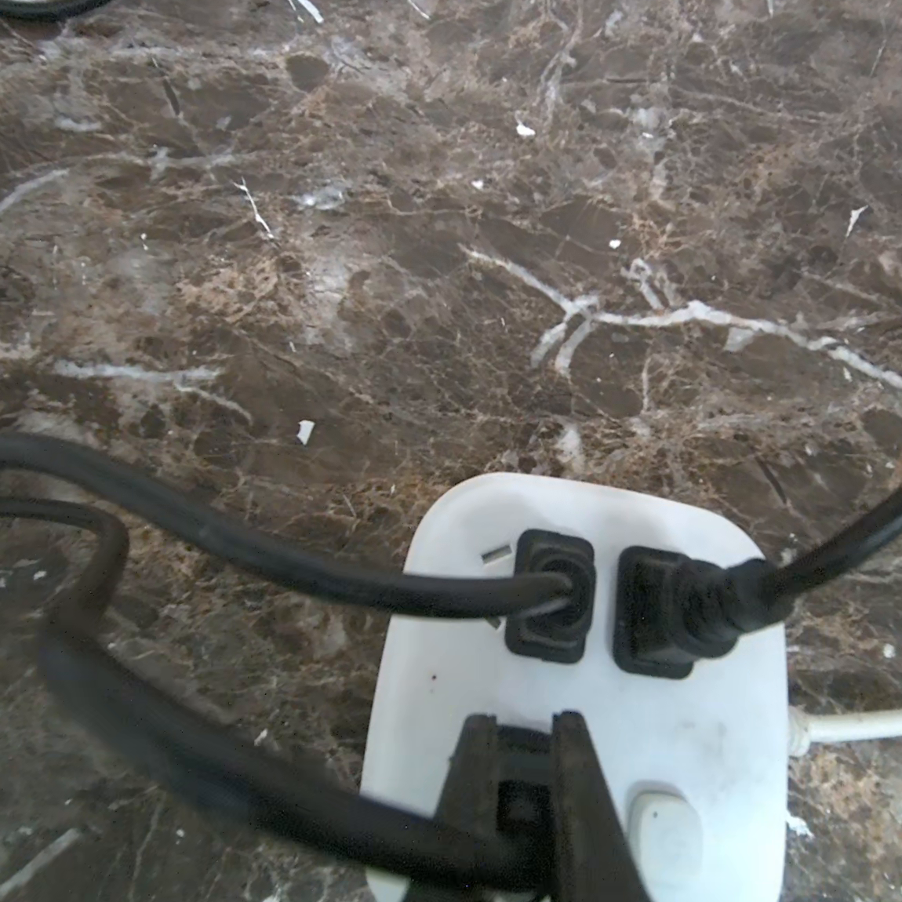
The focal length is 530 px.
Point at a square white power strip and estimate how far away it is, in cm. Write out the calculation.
Pixel: (693, 750)
Edges: (384, 655), (787, 731)
Size in pixels = sqrt((787 - 384)**2 + (731 - 655)**2) = 410 px
Real size ~ 9.4 cm
Depth = focal length * real size / size in pixels = 530 * 9.4 / 410 = 12.2 cm
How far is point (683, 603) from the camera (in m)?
0.10
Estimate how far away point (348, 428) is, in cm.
16.5
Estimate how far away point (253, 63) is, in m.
0.20
